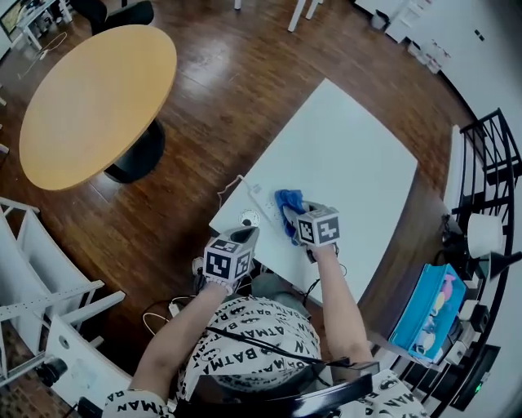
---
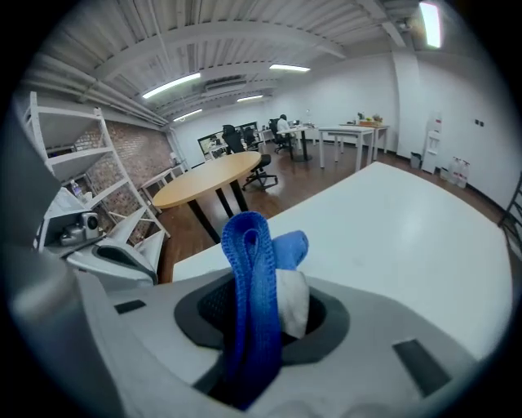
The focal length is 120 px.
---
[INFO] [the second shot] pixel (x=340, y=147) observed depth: 3.0 m.
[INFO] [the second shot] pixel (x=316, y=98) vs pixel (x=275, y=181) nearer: Pixel (x=275, y=181).
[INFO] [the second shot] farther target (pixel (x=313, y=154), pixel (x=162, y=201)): Pixel (x=313, y=154).
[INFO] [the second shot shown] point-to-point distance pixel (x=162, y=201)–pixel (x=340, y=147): 4.1 m.
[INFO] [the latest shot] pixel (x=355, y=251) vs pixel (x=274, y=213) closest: Pixel (x=355, y=251).
